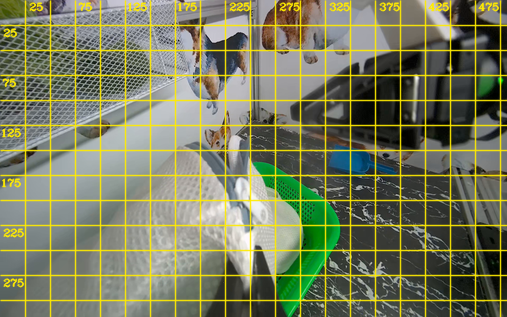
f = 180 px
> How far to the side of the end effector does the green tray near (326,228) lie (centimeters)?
right: 16.5 centimeters
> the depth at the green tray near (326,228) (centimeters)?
37.2 centimeters
